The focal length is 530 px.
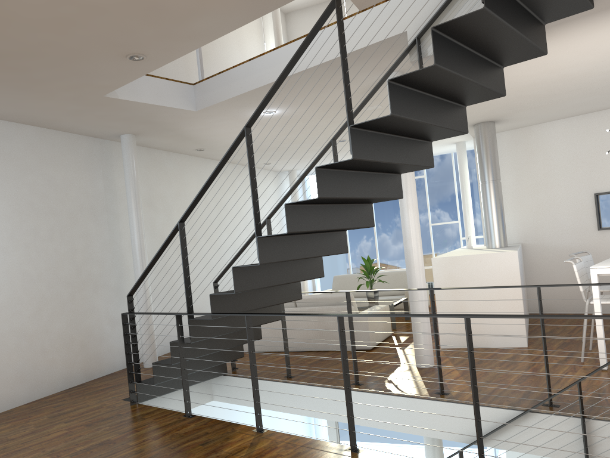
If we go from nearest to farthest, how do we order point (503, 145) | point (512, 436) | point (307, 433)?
point (512, 436)
point (503, 145)
point (307, 433)

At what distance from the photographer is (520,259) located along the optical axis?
5119 mm

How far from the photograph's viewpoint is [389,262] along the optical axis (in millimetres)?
9620

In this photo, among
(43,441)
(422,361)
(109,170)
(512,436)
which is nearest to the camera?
(512,436)

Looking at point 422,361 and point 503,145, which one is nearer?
point 422,361

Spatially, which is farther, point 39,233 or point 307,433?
point 307,433

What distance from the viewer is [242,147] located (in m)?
6.70

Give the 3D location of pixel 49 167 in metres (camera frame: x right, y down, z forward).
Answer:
(-2.36, -0.70, 4.88)

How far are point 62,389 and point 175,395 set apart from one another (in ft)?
3.52

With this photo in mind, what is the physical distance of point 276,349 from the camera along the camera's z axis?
18.2 feet

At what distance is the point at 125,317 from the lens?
4.07 meters

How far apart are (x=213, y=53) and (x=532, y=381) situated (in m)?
3.74

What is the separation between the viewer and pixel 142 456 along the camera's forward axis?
296 cm

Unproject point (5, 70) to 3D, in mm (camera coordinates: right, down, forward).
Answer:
(-1935, -1112, 3413)

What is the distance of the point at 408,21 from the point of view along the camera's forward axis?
3425mm

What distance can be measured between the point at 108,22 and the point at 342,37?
1.29 m

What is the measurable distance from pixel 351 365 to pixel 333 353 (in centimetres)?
61

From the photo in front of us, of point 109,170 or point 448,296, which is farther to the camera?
point 109,170

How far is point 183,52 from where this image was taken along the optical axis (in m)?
3.41

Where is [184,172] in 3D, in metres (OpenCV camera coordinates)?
(-1.55, -0.90, 6.76)

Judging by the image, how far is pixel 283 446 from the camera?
2896 millimetres

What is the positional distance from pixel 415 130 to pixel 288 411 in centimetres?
256

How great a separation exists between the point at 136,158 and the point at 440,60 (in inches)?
152
